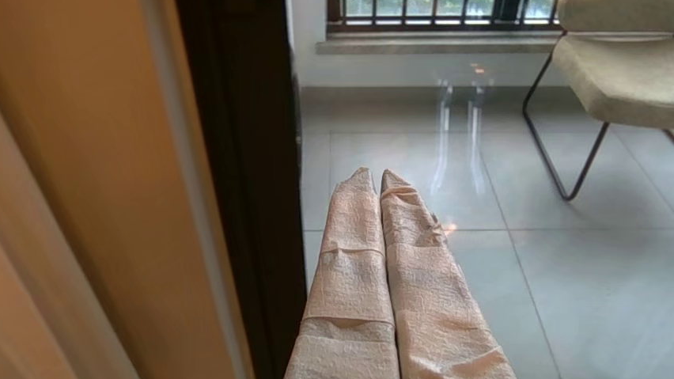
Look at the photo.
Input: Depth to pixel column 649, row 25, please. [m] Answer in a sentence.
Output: As far as I can tell, pixel column 649, row 25 is 1.681 metres from the camera.
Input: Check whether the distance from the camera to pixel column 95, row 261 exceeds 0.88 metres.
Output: no
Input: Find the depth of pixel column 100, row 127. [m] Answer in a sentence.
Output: Measured from the camera, pixel column 100, row 127 is 0.506 metres away.
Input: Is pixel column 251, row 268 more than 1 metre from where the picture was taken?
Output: no
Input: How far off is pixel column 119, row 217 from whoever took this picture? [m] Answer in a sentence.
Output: Measured from the camera, pixel column 119, row 217 is 0.571 metres away.
